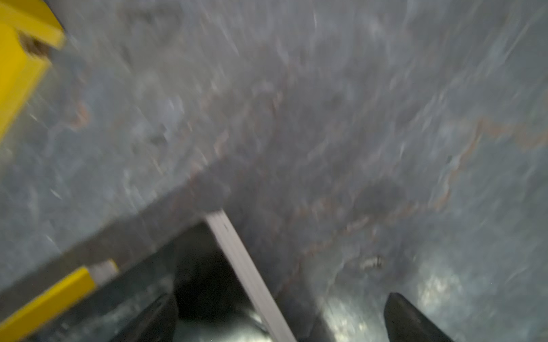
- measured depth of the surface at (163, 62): 6 in
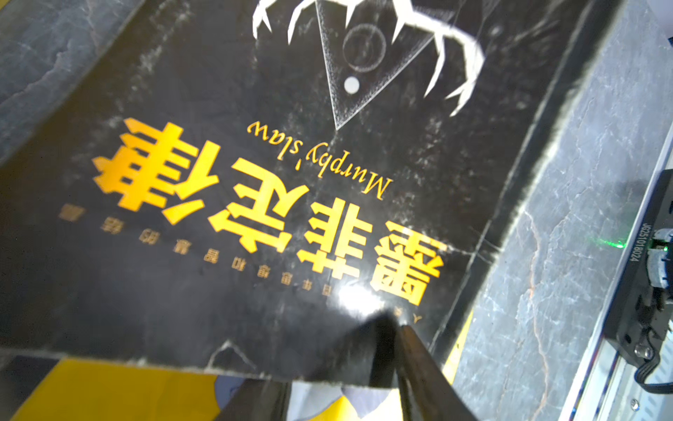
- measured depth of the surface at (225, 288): 3 in
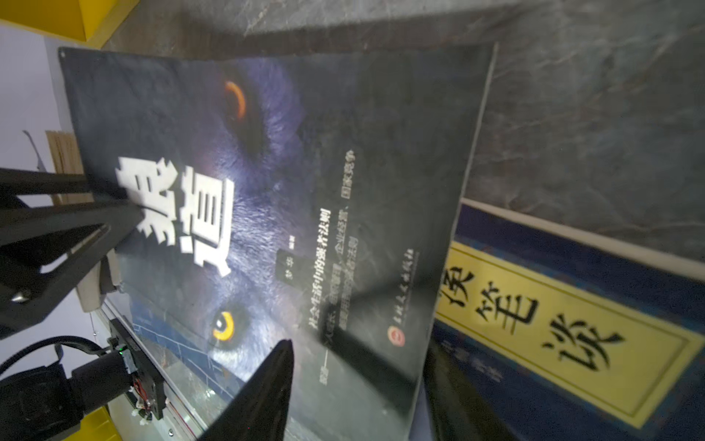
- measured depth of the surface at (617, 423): 3 in
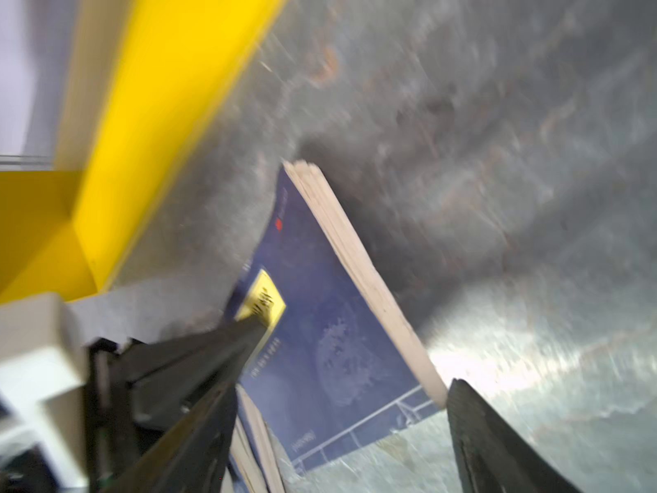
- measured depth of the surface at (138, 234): 13 in
